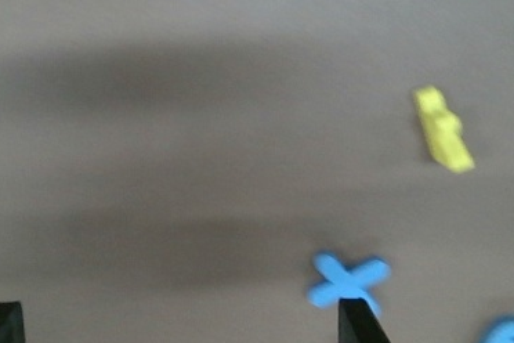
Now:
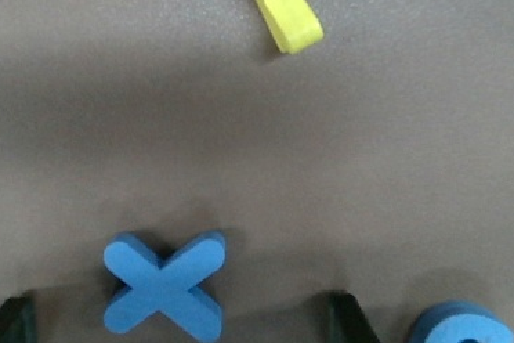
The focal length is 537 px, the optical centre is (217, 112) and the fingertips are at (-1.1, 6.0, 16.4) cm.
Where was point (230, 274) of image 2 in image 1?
[391, 283]
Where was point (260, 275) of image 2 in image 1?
[406, 287]
